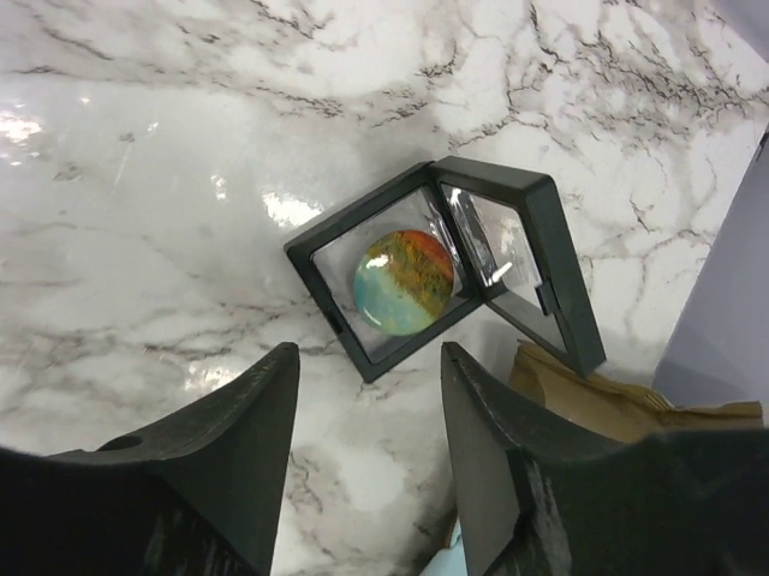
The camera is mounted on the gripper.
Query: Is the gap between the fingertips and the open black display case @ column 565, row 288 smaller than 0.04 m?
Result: no
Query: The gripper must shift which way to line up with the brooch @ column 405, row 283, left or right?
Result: right
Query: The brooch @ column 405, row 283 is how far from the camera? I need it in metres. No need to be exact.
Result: 0.19
